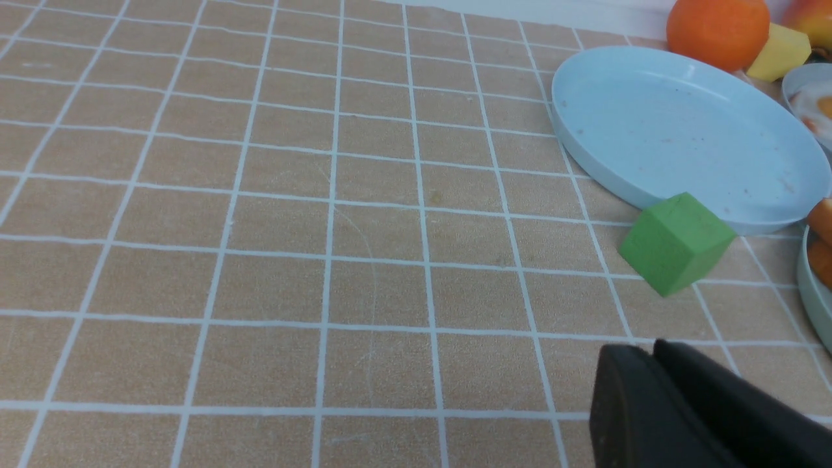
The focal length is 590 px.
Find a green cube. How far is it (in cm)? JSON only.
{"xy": [676, 242], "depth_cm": 28.3}
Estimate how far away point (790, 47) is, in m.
0.47
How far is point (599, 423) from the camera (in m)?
0.10
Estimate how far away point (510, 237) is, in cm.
31.0
